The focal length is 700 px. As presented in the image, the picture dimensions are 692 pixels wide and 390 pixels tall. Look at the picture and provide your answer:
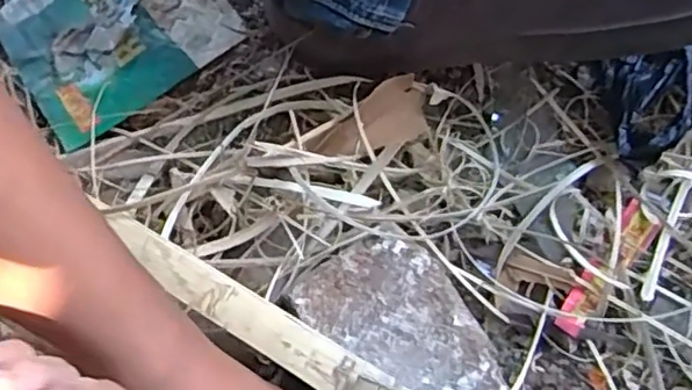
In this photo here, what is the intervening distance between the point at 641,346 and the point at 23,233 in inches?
13.26

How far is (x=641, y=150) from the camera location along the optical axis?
390mm

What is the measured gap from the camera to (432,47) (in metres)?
0.388

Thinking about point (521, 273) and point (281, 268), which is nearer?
point (281, 268)

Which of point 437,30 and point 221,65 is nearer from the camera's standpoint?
point 437,30

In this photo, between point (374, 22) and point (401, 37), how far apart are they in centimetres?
4.1

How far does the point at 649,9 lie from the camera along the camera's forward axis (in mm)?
320

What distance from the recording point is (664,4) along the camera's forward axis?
315 mm

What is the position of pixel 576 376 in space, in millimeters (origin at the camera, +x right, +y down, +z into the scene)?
(137, 108, 412)

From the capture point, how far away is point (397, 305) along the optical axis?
1.160 feet

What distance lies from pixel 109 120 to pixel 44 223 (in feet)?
0.649

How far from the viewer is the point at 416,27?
0.377 meters

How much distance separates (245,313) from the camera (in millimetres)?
348

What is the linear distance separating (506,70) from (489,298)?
0.465 ft

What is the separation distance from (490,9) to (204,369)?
0.740ft

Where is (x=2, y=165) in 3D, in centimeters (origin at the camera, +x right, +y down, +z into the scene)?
(-11.9, -1.0, 24.2)

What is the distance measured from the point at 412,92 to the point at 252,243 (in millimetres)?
130

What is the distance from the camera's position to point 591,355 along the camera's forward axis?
41.3 cm

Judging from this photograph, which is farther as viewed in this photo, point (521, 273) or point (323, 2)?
point (521, 273)

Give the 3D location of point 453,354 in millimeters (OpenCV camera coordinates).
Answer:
(54, 81, 351)

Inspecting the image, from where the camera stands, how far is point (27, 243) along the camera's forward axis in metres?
0.246

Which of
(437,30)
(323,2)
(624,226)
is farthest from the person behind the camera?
(624,226)

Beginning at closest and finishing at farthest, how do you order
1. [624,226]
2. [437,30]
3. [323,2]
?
[323,2] < [437,30] < [624,226]
